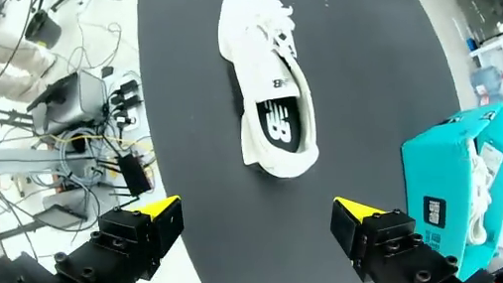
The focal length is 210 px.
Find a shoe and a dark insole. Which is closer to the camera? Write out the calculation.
Shoe: pixel (255, 27), depth ≈ 24.1 cm
Dark insole: pixel (280, 120), depth ≈ 27.4 cm
Compare the depths: 24.1 < 27.4
Closer: shoe
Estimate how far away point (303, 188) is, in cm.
30.5
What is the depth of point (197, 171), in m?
0.29
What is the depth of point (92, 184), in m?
0.70
